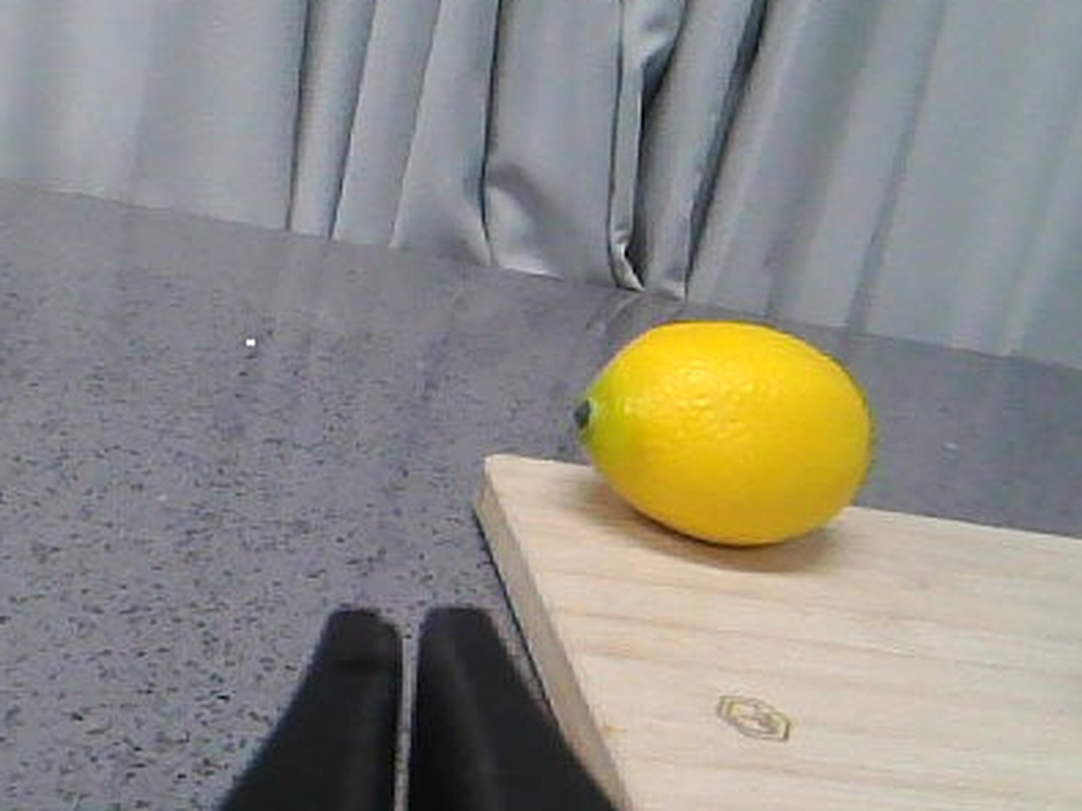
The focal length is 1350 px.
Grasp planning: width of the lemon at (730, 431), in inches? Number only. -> 3.1
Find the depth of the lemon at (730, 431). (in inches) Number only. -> 14.5
